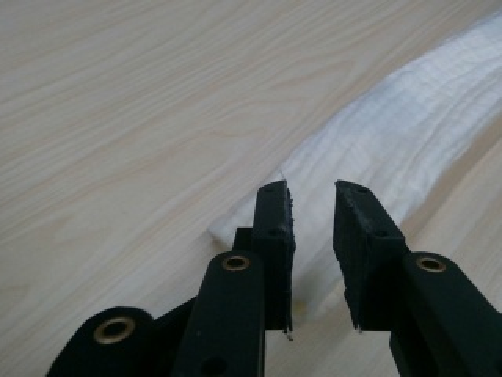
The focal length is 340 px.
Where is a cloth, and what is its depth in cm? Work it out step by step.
Pixel: (386, 145)
Endpoints: (374, 87), (451, 163)
Apparent span = √((451 − 374)² + (163 − 87)²) = 108 px
Actual span ≈ 6.5 cm
Depth = focal length × actual span ÷ apparent span = 340 × 6.5 ÷ 108 = 20.5 cm
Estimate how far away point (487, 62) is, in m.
0.233
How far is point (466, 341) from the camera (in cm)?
5.2
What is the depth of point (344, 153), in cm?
18.8
